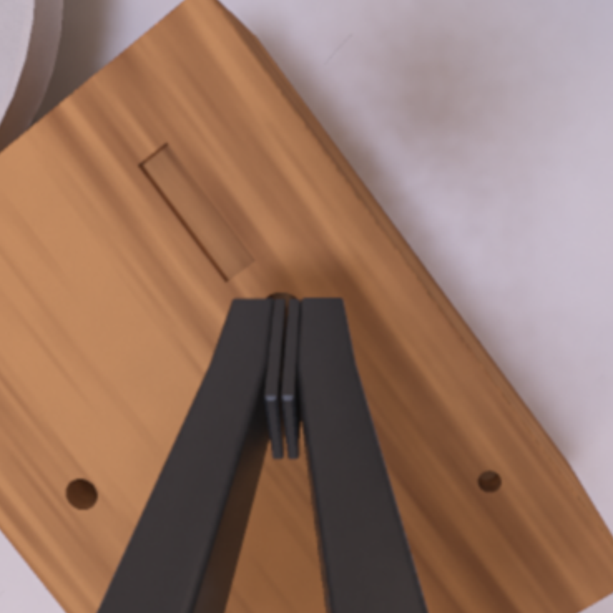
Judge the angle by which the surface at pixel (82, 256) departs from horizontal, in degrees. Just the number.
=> 0
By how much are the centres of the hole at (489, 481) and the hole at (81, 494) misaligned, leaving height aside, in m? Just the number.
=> 0.103
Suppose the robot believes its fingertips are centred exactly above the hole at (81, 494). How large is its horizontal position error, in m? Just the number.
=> 0.078
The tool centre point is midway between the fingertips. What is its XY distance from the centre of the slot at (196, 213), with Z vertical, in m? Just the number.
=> 0.034
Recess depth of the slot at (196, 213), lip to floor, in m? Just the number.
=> 0.004
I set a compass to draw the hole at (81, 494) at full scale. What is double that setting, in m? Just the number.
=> 0.009
